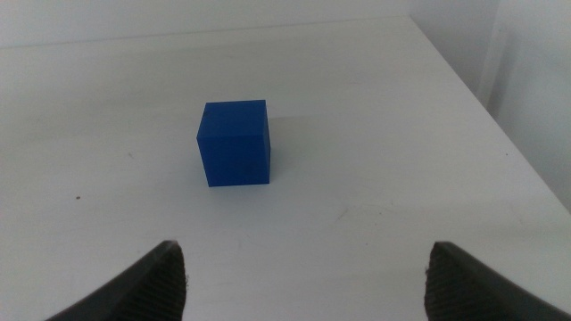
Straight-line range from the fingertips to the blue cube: 19 cm.
